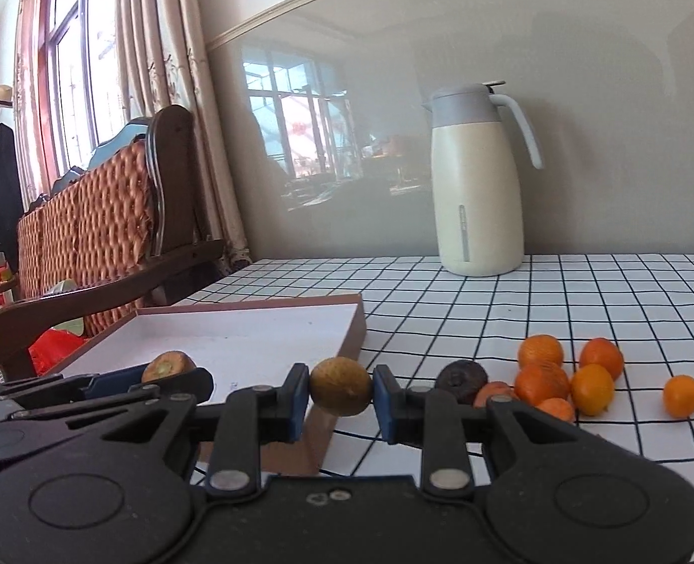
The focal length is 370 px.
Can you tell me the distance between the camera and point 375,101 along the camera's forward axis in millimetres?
625

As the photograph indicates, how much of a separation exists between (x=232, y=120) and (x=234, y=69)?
0.410 feet

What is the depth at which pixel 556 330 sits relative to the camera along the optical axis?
33.5 centimetres

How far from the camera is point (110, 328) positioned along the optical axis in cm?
42.2

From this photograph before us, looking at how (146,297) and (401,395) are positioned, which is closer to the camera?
(401,395)

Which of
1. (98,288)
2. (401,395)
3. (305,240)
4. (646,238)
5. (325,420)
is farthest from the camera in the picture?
(305,240)

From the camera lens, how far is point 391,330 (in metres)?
0.410

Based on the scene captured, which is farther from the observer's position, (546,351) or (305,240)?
(305,240)

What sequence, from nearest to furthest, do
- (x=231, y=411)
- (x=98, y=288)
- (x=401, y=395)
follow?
(x=231, y=411)
(x=401, y=395)
(x=98, y=288)

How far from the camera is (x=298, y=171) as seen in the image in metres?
0.753

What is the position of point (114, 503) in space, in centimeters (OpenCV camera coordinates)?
(-3.7, 3.5, 4.3)

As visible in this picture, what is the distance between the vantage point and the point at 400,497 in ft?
0.173

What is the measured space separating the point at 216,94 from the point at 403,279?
64.0cm

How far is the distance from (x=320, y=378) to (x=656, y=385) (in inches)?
10.82

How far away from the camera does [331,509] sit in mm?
50

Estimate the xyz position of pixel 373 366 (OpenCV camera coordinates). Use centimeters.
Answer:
(2.5, 7.9, 34.7)

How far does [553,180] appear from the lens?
1.724 ft

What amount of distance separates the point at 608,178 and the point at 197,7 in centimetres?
94.6

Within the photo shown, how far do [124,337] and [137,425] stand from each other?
0.450 metres

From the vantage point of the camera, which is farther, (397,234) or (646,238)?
(397,234)

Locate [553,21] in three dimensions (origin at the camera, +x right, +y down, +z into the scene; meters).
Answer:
(0.335, -0.421, 0.427)

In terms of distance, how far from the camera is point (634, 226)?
476 mm

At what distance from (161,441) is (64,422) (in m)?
0.067
